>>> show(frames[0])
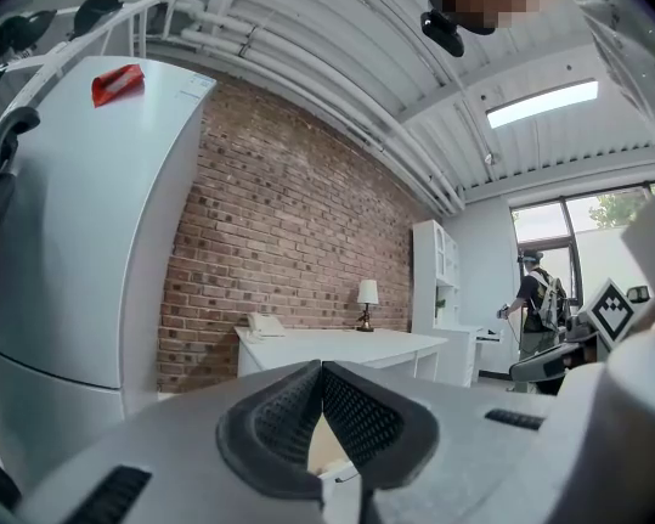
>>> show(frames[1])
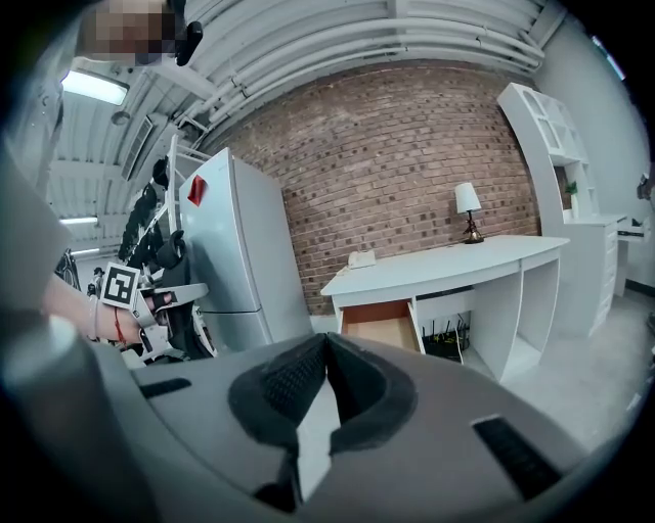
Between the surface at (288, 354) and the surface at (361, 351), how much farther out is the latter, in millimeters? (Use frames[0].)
150 mm
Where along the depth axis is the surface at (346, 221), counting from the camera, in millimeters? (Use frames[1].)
1082 mm
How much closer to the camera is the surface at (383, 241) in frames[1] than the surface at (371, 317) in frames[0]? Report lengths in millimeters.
468 mm
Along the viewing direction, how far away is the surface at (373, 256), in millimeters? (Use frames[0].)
1609 mm
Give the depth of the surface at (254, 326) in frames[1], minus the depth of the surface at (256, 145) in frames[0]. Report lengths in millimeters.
-374 mm
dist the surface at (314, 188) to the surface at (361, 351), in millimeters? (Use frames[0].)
1103 mm
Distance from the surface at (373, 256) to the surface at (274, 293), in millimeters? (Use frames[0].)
958 mm
